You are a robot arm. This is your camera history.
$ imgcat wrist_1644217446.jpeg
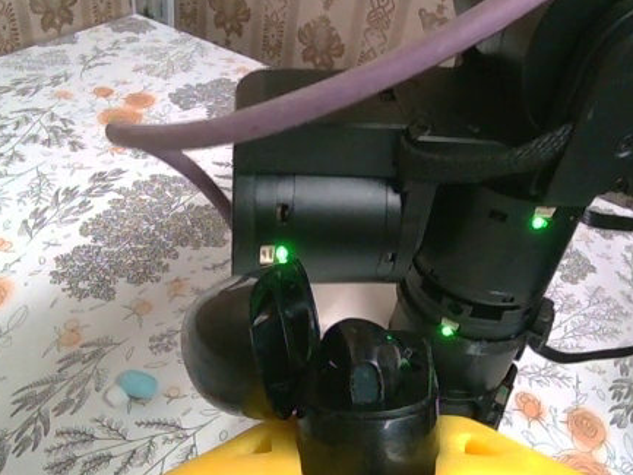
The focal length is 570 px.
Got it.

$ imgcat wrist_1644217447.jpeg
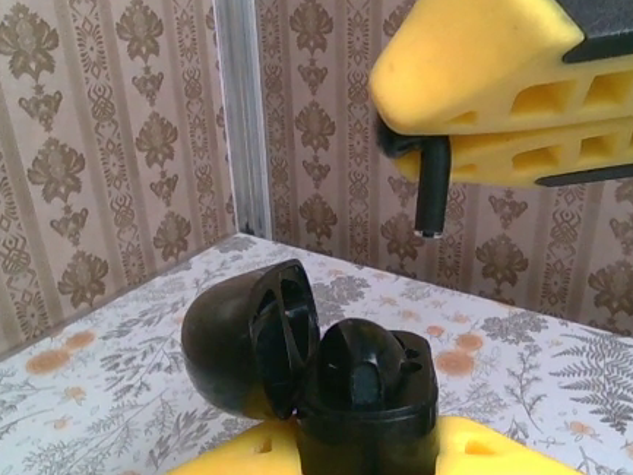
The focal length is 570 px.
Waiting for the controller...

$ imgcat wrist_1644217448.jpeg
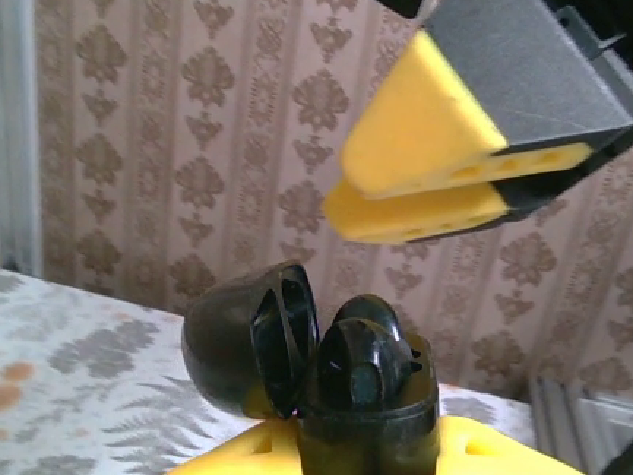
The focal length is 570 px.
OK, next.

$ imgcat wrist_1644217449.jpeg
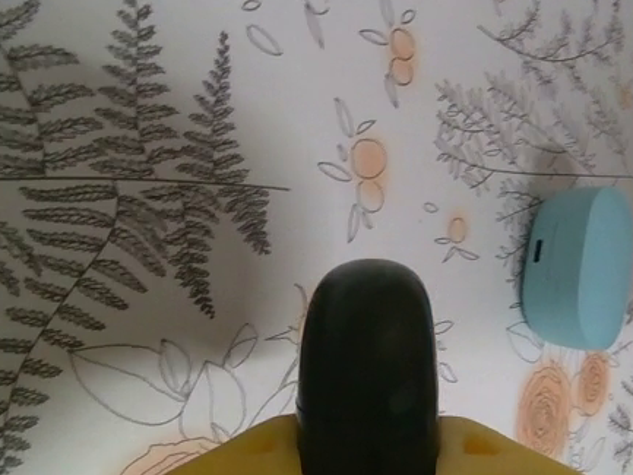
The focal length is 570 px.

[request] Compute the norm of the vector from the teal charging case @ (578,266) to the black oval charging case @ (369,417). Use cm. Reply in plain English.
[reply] I get 13.9 cm.
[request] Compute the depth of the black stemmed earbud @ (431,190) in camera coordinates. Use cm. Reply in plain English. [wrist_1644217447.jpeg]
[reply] Estimated at 11.5 cm.
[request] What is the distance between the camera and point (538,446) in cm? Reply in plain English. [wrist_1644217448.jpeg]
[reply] 59.7 cm from the camera.
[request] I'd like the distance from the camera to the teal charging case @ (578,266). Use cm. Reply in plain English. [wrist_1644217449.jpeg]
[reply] Its depth is about 18.2 cm.
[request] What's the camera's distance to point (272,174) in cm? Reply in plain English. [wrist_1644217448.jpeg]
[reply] About 71.6 cm from the camera.
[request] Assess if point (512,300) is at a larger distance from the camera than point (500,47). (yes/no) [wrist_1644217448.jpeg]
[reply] Yes
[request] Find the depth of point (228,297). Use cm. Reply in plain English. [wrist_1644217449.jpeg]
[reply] Depth: 12.7 cm.
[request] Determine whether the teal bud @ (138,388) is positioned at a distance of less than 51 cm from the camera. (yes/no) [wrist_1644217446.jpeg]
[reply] Yes
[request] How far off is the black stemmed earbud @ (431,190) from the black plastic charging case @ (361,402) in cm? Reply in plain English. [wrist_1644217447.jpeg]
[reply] My estimate is 5.5 cm.
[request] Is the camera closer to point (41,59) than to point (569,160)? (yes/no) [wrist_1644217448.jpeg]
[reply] No
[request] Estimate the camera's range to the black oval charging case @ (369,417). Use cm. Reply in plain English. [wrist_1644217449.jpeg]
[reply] It's roughly 7.0 cm from the lens.
